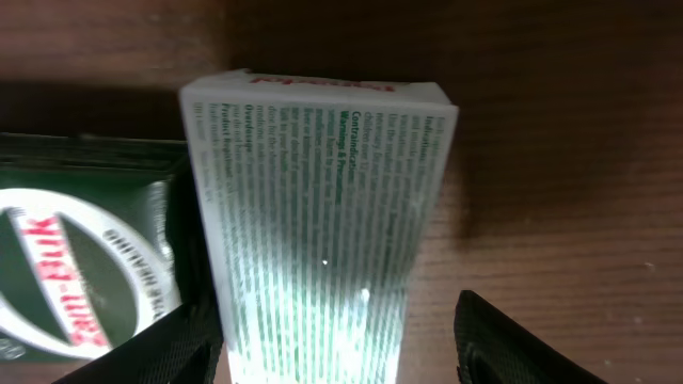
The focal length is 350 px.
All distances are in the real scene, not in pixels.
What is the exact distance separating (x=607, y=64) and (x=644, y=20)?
0.010m

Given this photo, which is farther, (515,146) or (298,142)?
(515,146)

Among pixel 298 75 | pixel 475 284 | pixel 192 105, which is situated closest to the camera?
pixel 192 105

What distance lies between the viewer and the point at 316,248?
7.5 centimetres

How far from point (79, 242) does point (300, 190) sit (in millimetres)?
54

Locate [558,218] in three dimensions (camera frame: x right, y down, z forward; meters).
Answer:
(0.066, 0.008, 0.102)

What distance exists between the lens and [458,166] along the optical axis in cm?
9.5

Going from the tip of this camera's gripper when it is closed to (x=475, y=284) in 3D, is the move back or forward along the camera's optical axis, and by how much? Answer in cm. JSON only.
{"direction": "forward", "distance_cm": 2.0}

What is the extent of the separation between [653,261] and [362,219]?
10.3cm

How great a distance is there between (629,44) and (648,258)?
0.069 meters

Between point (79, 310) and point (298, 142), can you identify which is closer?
point (298, 142)

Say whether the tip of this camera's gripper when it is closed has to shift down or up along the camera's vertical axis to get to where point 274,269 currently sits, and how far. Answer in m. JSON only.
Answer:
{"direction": "up", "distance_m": 0.017}

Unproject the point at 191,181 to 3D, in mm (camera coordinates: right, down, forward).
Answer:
(-34, -2, 80)

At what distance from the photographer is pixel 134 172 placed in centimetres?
7.4

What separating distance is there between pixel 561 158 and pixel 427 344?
0.080 metres

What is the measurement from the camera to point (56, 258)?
8.1 cm

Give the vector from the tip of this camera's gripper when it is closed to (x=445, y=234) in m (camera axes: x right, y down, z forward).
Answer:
(0.033, -0.022, 0.011)

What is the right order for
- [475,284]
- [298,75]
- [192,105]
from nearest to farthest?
[192,105]
[298,75]
[475,284]

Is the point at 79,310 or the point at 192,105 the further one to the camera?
the point at 79,310

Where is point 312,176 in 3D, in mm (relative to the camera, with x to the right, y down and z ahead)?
(-5, -3, 68)

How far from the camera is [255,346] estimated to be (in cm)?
9.0

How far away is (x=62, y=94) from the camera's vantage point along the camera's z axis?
0.291 feet

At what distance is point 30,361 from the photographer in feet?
0.324

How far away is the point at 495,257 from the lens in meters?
0.109

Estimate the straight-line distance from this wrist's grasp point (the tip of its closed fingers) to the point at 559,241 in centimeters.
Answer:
7.2

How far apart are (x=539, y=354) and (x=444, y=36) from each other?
0.069 meters

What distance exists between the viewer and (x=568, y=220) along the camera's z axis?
10.3 centimetres
